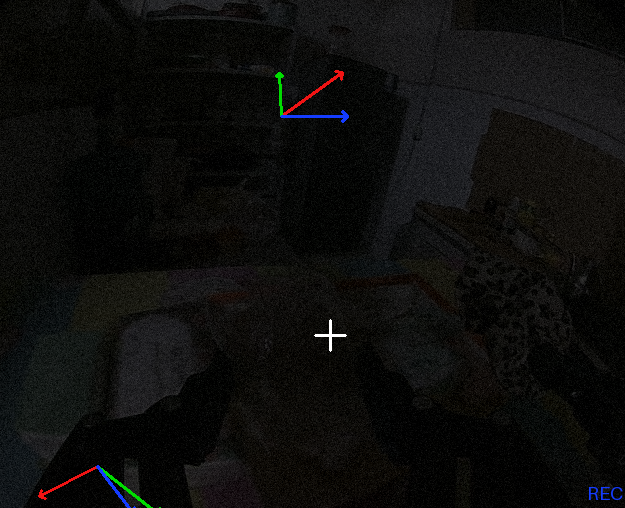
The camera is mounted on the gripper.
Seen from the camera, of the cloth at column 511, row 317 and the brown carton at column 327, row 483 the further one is the brown carton.
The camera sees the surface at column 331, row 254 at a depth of two hundred twenty-nine centimetres.
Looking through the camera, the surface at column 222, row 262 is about ninety-three centimetres away.
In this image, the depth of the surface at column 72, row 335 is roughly fifteen centimetres.
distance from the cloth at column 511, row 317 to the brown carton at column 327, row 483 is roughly seventeen centimetres
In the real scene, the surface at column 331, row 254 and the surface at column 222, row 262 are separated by one hundred forty-four centimetres, point to point.
